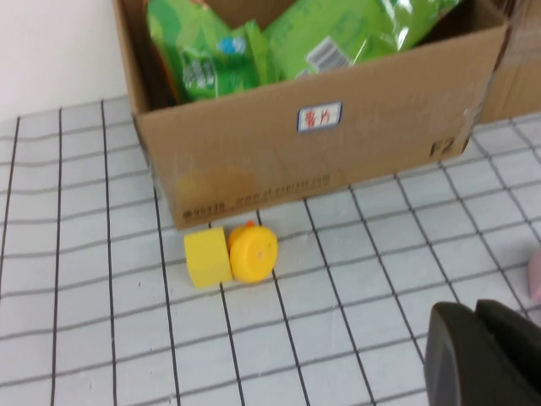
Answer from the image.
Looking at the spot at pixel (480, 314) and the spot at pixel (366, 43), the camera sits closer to the spot at pixel (480, 314).
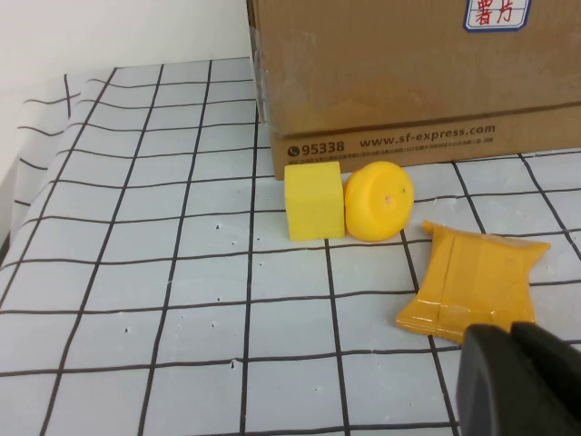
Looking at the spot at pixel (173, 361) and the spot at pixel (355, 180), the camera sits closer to the spot at pixel (173, 361).
